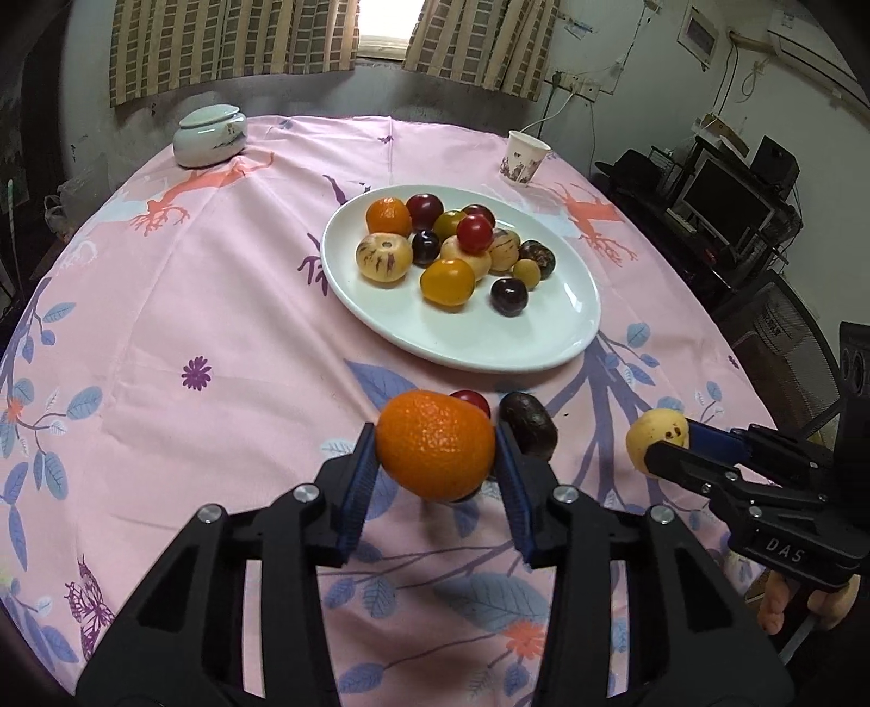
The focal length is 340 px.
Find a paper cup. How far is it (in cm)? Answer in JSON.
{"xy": [523, 157], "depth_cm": 45.3}
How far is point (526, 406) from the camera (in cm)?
19.3
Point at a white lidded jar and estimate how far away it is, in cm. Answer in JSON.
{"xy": [209, 136], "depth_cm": 34.9}
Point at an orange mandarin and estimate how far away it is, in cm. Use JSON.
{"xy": [435, 451], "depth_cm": 9.9}
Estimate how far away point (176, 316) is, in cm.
21.1
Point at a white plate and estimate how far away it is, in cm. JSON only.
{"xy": [533, 342], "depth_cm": 26.7}
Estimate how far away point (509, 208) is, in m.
0.365
